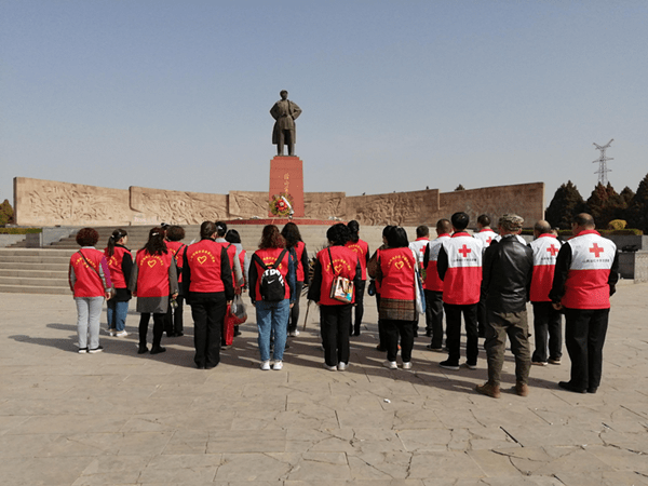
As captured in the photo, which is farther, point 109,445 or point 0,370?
point 0,370

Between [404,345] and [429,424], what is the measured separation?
52.6 inches

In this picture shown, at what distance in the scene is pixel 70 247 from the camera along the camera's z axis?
16.2 m

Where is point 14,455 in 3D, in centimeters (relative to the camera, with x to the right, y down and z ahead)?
(-176, 121, 243)

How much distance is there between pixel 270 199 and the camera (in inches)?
747

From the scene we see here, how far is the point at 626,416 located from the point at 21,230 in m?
22.3

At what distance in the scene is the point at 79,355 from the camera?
15.3 ft

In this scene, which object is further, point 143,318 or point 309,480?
point 143,318

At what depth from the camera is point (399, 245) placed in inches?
167

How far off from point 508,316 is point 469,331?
89 centimetres

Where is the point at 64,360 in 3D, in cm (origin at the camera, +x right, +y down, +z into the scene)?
(-273, 123, 448)

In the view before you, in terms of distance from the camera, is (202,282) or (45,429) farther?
(202,282)

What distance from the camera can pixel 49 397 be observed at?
3.38m

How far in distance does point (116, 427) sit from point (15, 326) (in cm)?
448

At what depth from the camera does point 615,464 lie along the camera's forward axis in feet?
7.66

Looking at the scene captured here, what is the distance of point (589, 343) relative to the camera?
364 centimetres

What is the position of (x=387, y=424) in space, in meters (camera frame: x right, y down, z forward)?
(0.42, 1.22, 2.87)

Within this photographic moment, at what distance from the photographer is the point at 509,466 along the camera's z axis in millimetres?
2324

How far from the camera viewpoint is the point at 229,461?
2.35 metres

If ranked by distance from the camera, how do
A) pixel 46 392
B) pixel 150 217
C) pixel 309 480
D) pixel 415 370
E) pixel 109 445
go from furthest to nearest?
pixel 150 217, pixel 415 370, pixel 46 392, pixel 109 445, pixel 309 480

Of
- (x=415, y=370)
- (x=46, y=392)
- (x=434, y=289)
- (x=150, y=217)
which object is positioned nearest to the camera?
(x=46, y=392)

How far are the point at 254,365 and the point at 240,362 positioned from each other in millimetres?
200

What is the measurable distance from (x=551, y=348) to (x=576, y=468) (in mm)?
2454
